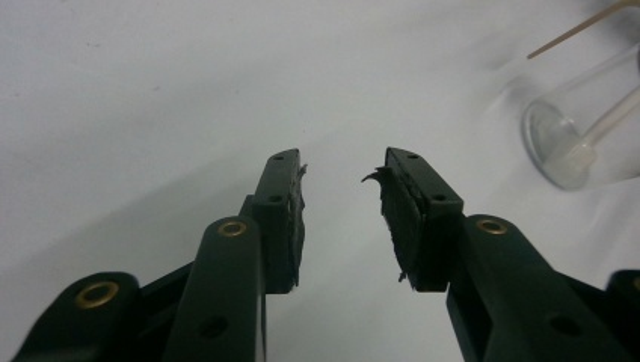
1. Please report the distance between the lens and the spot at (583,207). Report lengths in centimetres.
24.9 cm, roughly.
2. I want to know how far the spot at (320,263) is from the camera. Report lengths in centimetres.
About 15.6 cm from the camera.
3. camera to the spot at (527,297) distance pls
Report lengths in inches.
It's 2.2 in away.
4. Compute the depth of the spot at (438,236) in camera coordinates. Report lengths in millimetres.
The spot at (438,236) sits about 78 mm away.
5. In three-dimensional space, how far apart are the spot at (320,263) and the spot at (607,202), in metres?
Just about 0.258 m.
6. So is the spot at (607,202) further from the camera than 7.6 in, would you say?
yes
